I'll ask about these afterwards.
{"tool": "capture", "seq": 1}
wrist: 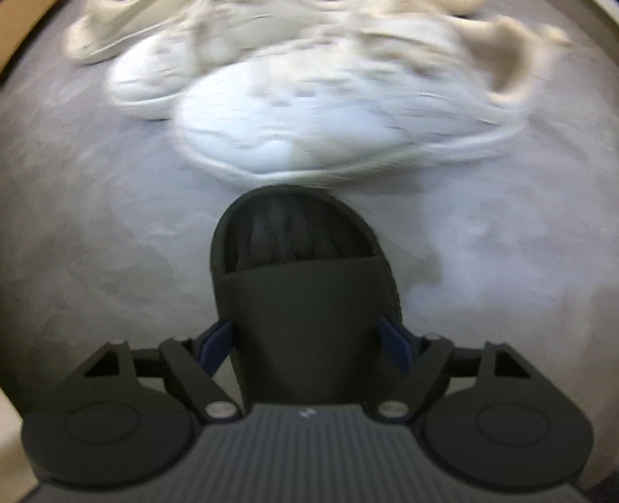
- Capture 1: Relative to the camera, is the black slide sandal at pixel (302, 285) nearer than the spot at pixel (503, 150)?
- yes
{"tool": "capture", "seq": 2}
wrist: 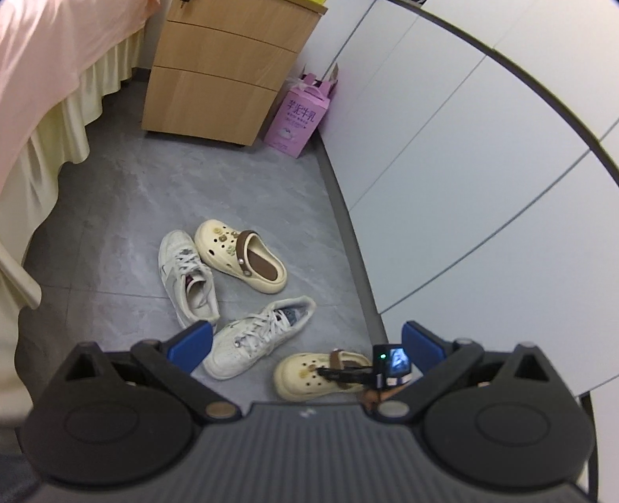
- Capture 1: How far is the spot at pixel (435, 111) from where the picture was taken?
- around 157 millimetres
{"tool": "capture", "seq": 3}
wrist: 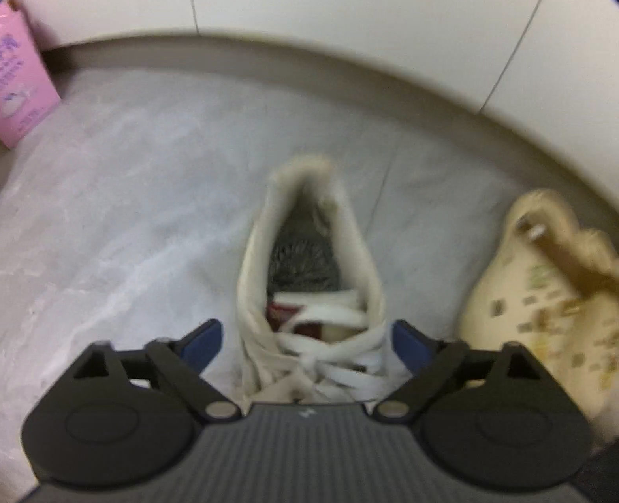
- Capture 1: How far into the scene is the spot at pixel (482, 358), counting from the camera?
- around 75 millimetres
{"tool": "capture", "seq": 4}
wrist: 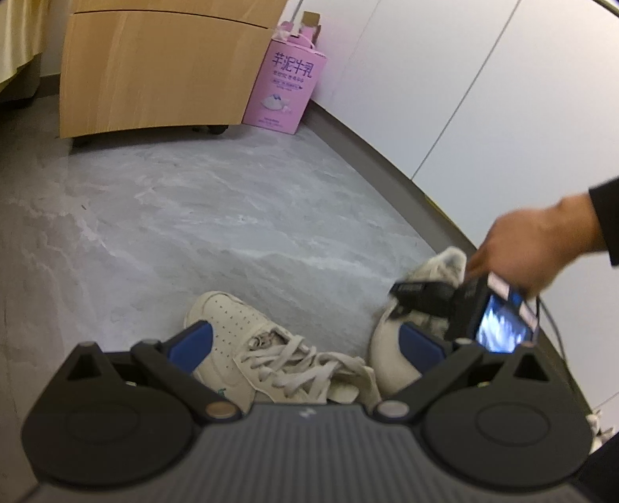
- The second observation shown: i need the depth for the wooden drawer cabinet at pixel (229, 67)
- around 698 millimetres
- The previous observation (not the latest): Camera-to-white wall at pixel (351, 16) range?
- around 218 millimetres
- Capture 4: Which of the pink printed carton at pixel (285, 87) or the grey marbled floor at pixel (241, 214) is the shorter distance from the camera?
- the grey marbled floor
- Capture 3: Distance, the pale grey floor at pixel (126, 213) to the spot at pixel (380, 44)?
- around 319 millimetres
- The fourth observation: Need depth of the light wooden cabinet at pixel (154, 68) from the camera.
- around 385 millimetres
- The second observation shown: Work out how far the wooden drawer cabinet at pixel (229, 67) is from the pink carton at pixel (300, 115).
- around 348 millimetres
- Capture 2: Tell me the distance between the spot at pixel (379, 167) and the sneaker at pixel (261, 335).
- around 561 millimetres
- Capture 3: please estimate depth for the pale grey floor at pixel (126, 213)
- around 268 millimetres
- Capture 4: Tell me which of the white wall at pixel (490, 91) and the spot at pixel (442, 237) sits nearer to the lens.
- the white wall at pixel (490, 91)
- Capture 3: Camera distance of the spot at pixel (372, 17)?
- around 211 millimetres
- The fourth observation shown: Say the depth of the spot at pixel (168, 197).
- around 428 millimetres
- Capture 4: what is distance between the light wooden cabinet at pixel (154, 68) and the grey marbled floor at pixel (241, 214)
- around 318 millimetres
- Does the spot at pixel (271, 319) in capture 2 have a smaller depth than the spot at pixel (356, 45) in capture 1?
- no
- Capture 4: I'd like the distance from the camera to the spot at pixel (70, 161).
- around 384 millimetres
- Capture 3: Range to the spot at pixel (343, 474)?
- around 41 millimetres
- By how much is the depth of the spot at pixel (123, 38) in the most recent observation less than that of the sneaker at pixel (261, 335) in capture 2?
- 274 millimetres
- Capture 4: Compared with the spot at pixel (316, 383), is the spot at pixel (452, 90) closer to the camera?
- no
